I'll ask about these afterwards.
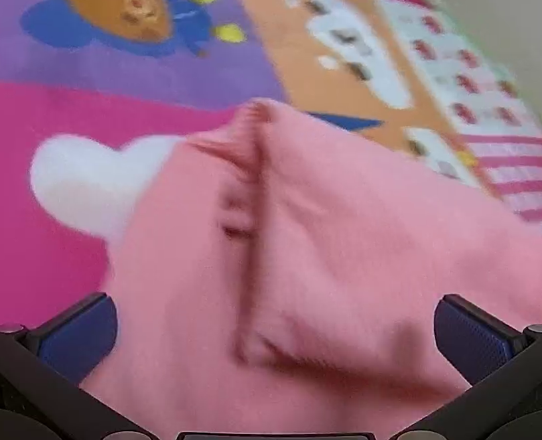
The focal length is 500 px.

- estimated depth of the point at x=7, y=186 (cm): 19
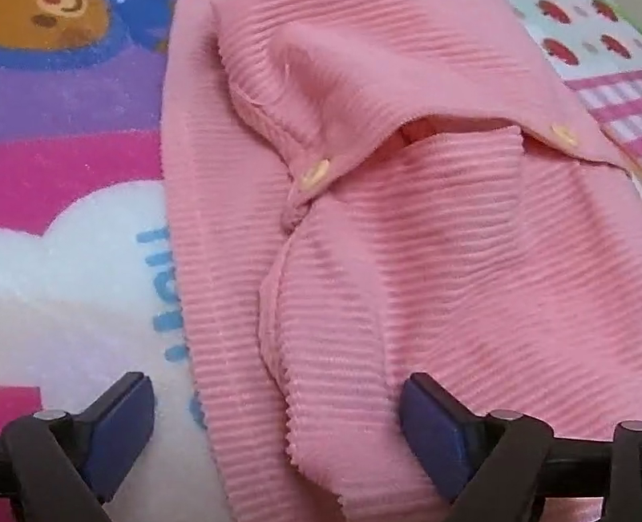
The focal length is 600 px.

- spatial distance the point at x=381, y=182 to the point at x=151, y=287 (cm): 7
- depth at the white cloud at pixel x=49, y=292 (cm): 15
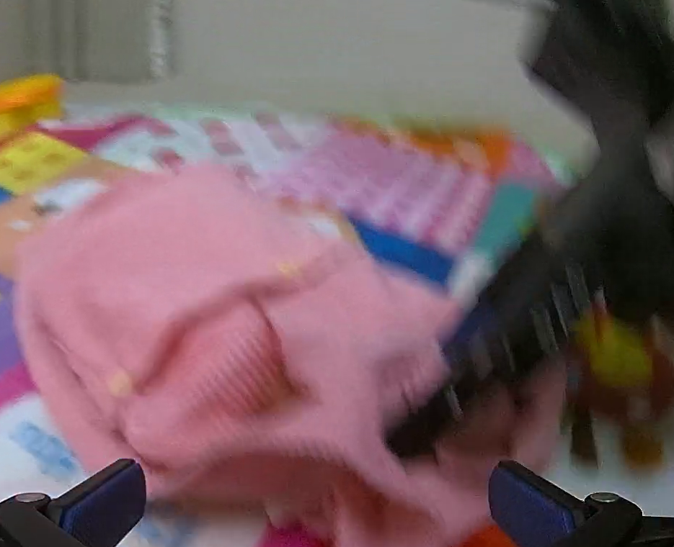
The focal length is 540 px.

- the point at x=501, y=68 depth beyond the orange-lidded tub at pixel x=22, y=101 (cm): 82
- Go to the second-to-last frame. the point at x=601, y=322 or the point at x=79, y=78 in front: point at x=601, y=322
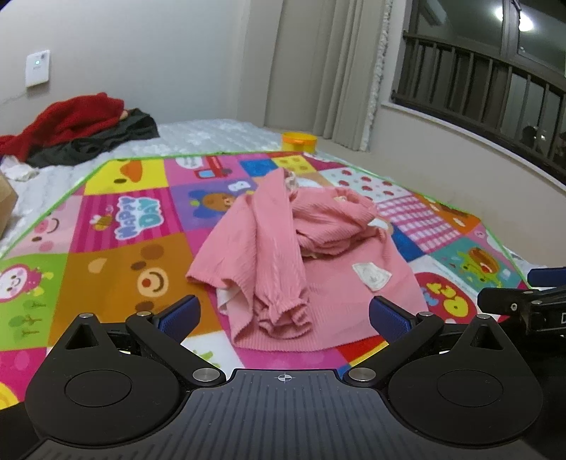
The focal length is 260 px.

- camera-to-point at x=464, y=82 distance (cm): 114
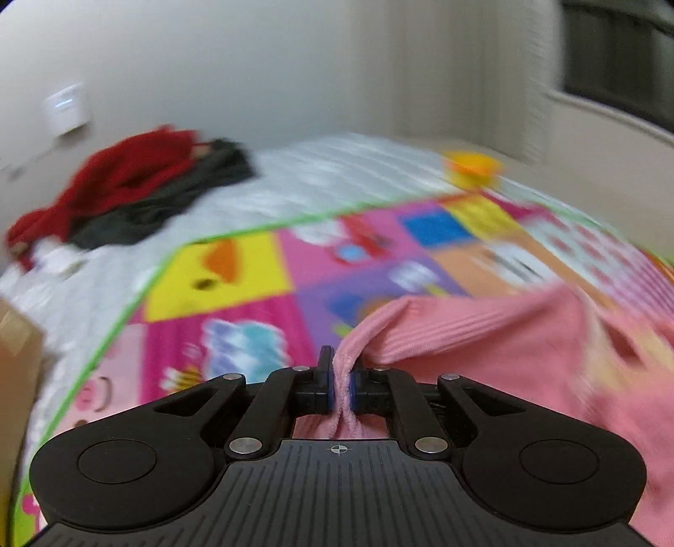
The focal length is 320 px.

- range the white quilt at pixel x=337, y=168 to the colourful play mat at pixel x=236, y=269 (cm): 47
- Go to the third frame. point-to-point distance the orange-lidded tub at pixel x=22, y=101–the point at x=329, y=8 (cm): 103
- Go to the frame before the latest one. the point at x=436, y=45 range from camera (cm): 113
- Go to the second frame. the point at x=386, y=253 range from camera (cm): 17
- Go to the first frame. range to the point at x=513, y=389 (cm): 7
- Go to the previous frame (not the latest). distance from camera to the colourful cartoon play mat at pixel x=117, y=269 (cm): 31
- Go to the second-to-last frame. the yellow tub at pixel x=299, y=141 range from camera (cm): 81
